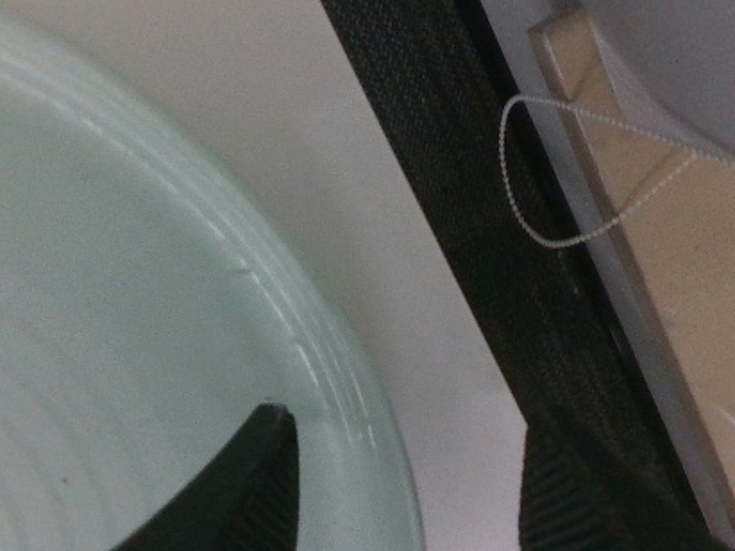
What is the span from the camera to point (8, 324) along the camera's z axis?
126 mm

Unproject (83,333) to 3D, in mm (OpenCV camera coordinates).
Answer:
(-45, 9, 127)

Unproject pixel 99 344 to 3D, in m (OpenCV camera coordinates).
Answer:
(-0.042, 0.011, 0.128)

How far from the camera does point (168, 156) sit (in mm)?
121

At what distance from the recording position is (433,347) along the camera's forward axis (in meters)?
0.14

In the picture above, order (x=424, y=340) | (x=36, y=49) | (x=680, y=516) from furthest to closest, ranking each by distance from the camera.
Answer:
(x=424, y=340), (x=36, y=49), (x=680, y=516)

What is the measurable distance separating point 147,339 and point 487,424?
60 mm

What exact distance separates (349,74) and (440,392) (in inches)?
2.20

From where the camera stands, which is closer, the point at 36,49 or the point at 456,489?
the point at 36,49

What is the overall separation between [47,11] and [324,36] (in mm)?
39

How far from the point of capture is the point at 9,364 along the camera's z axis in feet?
0.42

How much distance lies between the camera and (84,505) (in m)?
0.14

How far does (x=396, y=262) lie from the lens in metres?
0.13

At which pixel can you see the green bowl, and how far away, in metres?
[8,349], 0.127 metres

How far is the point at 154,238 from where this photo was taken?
0.408ft

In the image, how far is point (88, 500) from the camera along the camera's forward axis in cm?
13.6

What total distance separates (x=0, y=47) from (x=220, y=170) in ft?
0.11

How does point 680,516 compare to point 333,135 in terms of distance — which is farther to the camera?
point 333,135
